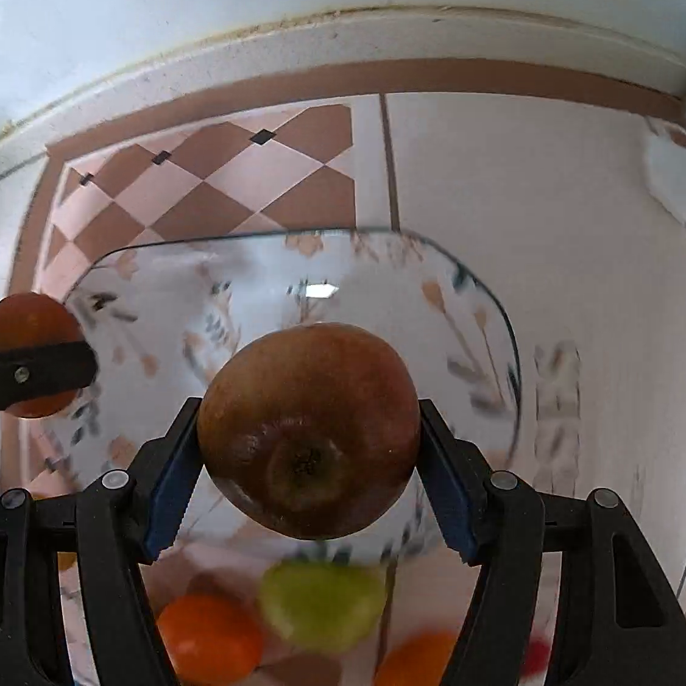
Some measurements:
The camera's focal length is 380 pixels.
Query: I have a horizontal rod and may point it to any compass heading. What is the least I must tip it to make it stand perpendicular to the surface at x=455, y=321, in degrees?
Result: 54
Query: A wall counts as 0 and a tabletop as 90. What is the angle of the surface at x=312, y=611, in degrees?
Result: 72
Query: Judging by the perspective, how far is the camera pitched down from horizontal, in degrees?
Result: 80
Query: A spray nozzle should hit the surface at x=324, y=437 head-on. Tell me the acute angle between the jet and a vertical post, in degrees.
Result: 19
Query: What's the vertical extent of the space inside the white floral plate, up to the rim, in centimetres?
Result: 2.0
